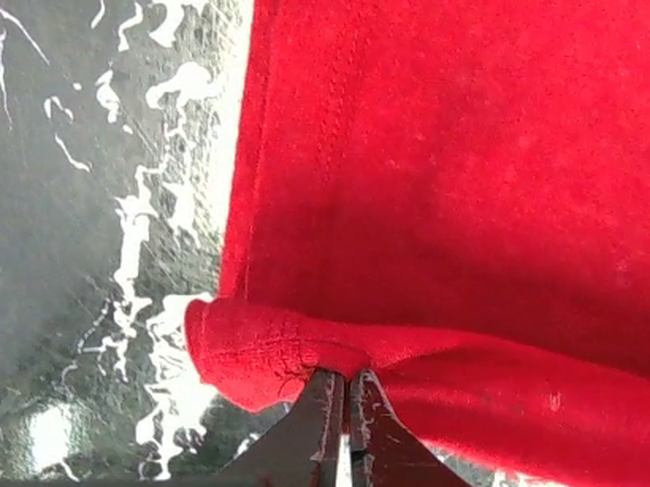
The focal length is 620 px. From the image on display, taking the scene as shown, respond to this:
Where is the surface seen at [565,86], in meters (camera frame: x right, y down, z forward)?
(0.063, -0.041, 0.162)

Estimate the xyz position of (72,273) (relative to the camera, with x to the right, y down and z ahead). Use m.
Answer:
(-0.088, 0.011, 0.219)

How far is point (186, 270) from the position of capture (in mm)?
211

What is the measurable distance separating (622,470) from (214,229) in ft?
0.491

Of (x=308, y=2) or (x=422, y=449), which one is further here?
(x=308, y=2)

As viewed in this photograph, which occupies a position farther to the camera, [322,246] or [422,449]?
[322,246]

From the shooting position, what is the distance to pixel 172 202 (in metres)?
0.200

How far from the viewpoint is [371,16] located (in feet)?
0.532

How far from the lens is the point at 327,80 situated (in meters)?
0.170

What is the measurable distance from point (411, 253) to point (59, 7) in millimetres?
119

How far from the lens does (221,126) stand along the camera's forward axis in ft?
0.609

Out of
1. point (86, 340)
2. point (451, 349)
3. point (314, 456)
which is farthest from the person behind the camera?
point (86, 340)

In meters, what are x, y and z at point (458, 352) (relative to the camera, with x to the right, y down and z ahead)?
(0.041, 0.033, 0.185)

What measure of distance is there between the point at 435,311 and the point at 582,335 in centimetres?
4.7

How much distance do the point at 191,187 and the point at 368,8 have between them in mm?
76

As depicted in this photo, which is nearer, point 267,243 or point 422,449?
point 422,449

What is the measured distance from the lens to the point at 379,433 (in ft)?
0.323

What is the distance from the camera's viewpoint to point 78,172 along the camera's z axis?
7.88 inches

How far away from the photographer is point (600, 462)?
0.600ft

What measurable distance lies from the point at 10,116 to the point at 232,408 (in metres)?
0.126

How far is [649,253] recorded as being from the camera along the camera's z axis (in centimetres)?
17.6

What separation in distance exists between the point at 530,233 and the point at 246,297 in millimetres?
89

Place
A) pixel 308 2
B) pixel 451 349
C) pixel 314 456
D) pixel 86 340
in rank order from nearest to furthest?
pixel 314 456 < pixel 308 2 < pixel 451 349 < pixel 86 340
